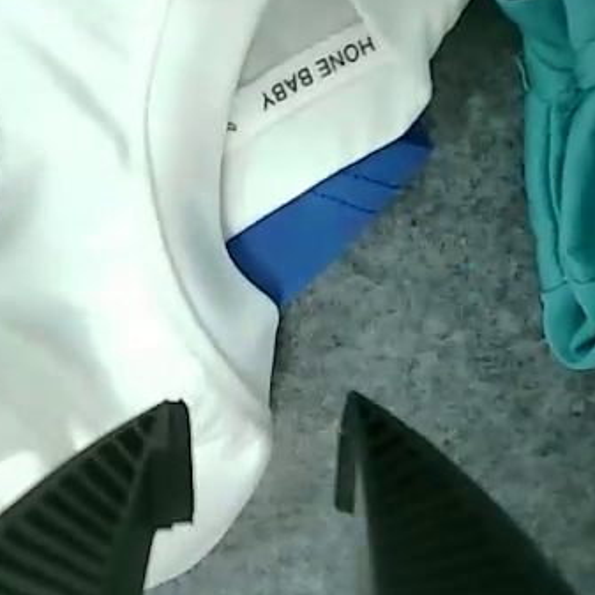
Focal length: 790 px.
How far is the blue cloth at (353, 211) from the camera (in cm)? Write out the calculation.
Actual size ≈ 4.5 cm
Edges: (250, 276), (419, 171)
Size in pixels = √((419 − 250)² + (276 − 171)²) = 199 px
Depth = focal length × actual size ÷ size in pixels = 790 × 4.5 ÷ 199 = 17.9 cm
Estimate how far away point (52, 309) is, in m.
0.168
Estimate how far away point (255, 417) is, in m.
0.176
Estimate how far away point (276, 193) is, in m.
0.176
